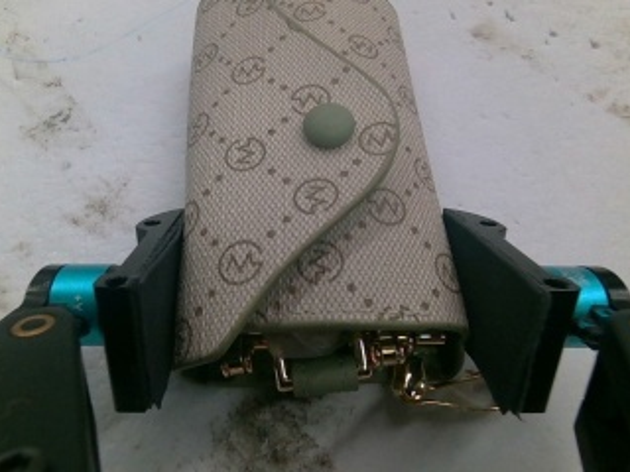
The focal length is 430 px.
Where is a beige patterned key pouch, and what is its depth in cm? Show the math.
Pixel: (319, 280)
Opposite edges: (188, 194), (434, 194)
Apparent size = 434 − 188 = 246 px
True size ≈ 5.0 cm
Depth = focal length × true size / apparent size = 430 × 5.0 / 246 = 8.7 cm
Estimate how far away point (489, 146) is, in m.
0.128
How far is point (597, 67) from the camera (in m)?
0.145
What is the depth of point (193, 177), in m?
0.085
